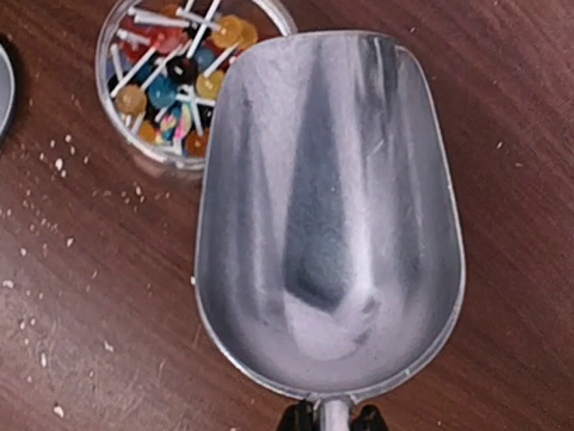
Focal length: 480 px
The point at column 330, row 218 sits 11.8 cm from the camera.
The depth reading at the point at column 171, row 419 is 26.4 cm.
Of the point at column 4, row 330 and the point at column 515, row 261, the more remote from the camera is the point at column 515, row 261.
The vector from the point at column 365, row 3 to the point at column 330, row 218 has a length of 23.7 cm.
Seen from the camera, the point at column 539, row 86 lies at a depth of 33.9 cm.
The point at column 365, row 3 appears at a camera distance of 30.1 cm.
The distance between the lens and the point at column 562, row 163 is 34.2 cm.
